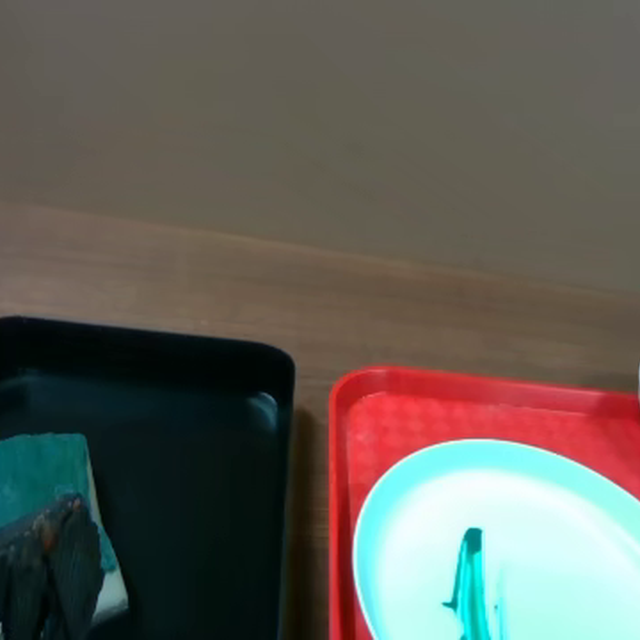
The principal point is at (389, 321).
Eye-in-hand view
hey, could you tell me where the sponge is compared to the gripper's fingertips? i'd like x, y, z in centimeters, with the camera's axes being x right, y down, z forward.
(-16.5, 3.3, 16.0)
